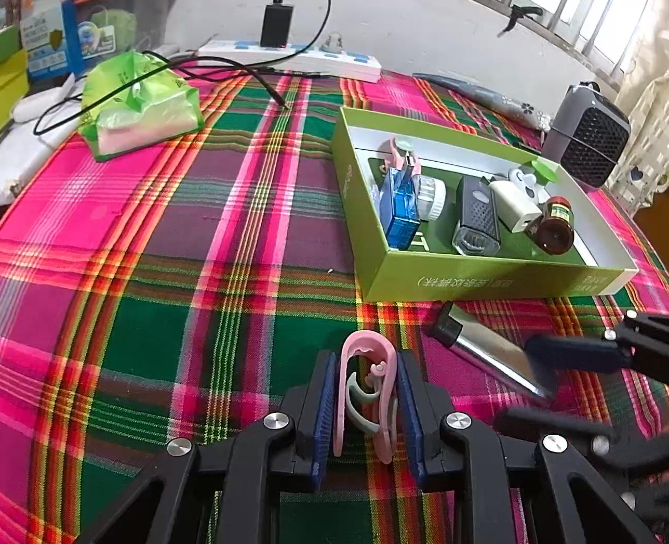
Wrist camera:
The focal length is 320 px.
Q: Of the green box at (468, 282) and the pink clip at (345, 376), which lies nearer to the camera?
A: The pink clip.
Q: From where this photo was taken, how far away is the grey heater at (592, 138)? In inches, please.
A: About 10.5 inches.
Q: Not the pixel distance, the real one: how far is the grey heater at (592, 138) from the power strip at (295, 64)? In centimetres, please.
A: About 38.8 centimetres.
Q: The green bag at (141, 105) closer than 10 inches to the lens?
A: Yes.
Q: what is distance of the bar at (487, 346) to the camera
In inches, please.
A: About 5.4 inches.
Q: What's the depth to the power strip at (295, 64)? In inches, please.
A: About 14.1 inches.
